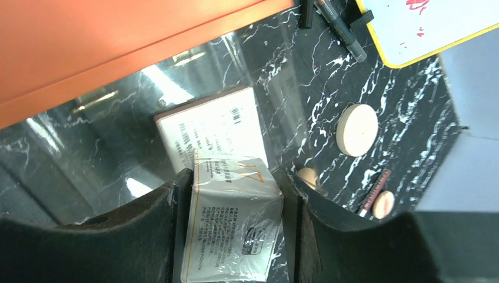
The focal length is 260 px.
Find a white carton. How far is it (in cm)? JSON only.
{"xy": [236, 200], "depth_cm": 11.8}
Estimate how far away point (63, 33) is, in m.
0.100
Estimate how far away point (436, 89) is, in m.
0.541
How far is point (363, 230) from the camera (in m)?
0.043
